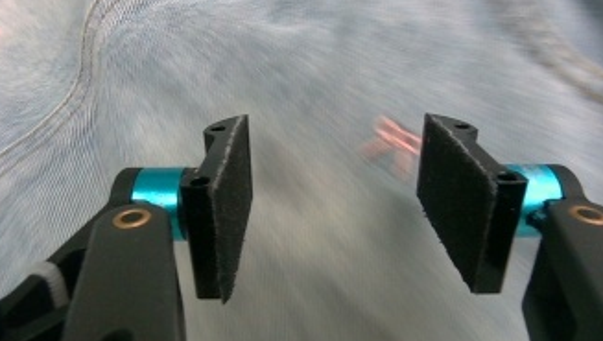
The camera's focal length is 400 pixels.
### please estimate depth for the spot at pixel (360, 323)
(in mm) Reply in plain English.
Roughly 114mm from the viewpoint.

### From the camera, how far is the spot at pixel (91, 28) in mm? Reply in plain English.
It's roughly 161mm from the lens.

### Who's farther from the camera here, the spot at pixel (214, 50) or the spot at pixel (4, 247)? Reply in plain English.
The farther one is the spot at pixel (214, 50).

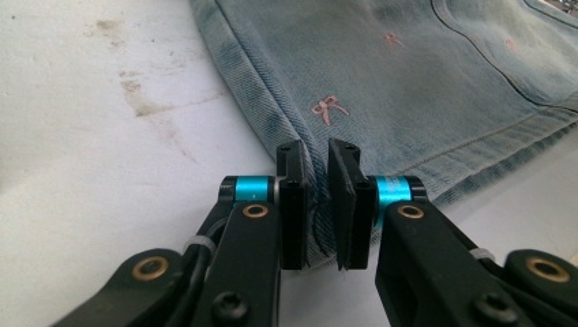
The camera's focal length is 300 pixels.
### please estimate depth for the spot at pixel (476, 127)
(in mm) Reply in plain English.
Roughly 175mm from the viewpoint.

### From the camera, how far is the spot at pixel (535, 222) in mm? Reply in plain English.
It's roughly 150mm from the lens.

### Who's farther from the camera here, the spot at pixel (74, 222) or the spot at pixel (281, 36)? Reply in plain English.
The farther one is the spot at pixel (281, 36).

